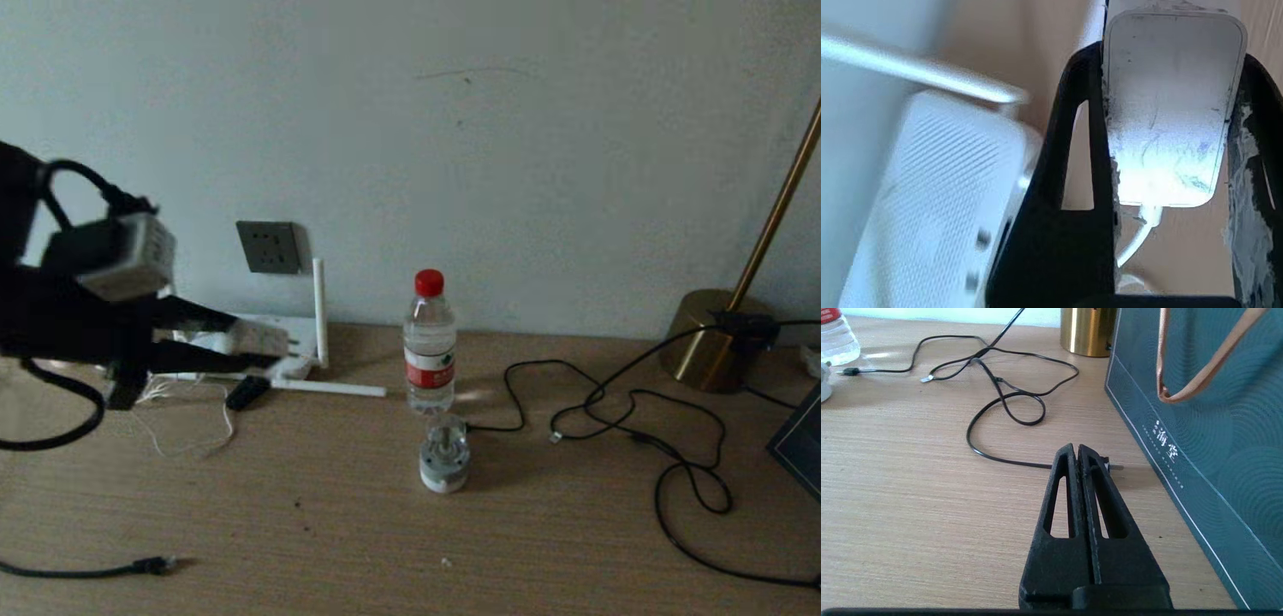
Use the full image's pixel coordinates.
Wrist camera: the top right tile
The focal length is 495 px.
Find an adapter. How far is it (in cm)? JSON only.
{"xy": [1172, 107], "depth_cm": 11.5}
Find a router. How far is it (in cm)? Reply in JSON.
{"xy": [937, 213], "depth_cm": 37.5}
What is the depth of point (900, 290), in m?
0.38
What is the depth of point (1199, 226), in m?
0.33
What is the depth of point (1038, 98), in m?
0.39
